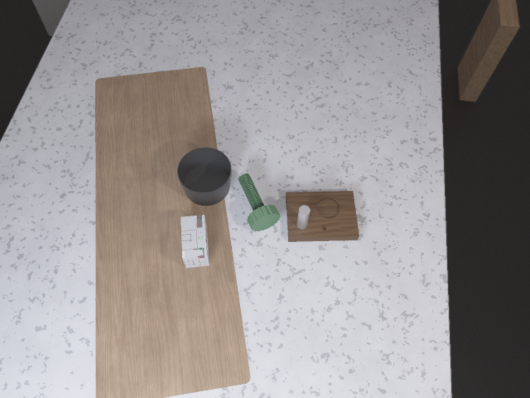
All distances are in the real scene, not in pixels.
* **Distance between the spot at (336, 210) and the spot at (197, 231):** 9 inches
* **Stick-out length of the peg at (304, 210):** 2 inches
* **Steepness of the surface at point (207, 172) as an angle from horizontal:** 0°
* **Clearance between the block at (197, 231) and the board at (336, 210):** 5 inches
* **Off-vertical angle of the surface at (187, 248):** 90°
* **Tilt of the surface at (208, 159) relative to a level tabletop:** 84°
